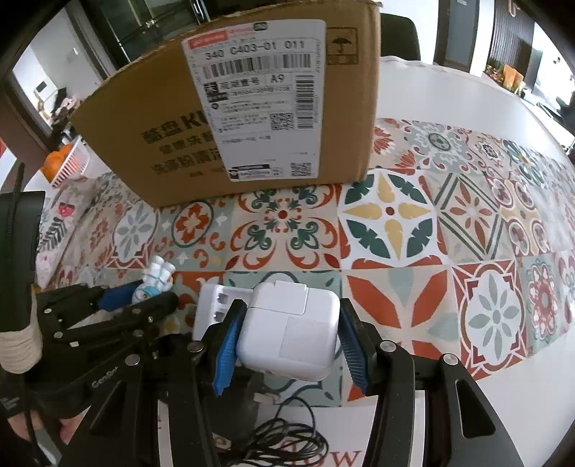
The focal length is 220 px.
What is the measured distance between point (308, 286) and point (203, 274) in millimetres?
88

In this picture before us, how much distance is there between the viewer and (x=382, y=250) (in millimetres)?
161

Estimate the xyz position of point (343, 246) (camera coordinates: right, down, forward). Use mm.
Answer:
(40, 0, 167)

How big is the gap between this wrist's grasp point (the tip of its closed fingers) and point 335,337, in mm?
42

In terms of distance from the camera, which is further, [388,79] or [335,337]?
[388,79]

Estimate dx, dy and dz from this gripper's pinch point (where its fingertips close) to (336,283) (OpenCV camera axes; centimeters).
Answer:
(3.2, -1.0, 2.8)

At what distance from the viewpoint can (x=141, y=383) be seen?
2.04 inches

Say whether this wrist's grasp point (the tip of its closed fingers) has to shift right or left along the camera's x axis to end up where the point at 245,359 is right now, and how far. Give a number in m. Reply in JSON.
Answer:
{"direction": "left", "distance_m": 0.021}

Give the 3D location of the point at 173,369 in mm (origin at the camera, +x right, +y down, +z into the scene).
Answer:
(-41, 42, 60)

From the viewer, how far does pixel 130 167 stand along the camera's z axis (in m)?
0.150

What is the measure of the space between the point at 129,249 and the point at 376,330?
0.840 ft

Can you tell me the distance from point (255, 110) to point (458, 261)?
0.615ft

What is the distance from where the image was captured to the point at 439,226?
0.160m

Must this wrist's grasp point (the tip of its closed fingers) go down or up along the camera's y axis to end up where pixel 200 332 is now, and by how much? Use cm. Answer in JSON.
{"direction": "down", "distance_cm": 2.4}

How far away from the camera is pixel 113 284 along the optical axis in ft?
0.632

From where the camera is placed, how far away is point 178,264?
0.612 ft

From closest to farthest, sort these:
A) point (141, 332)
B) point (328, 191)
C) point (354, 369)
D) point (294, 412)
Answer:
1. point (354, 369)
2. point (141, 332)
3. point (294, 412)
4. point (328, 191)

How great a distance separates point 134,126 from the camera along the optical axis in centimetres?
11.2

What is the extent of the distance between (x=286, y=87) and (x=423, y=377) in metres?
0.150

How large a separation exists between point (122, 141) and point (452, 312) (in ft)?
0.941

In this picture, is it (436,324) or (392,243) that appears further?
(392,243)

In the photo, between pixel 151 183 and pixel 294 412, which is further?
pixel 151 183

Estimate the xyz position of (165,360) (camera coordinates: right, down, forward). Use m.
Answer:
(-0.050, 0.045, 0.070)

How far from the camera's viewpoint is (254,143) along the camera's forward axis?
5.53 inches

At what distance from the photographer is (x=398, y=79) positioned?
0.275 metres

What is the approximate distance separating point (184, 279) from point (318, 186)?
0.145 meters

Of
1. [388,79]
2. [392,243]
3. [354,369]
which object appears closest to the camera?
[354,369]
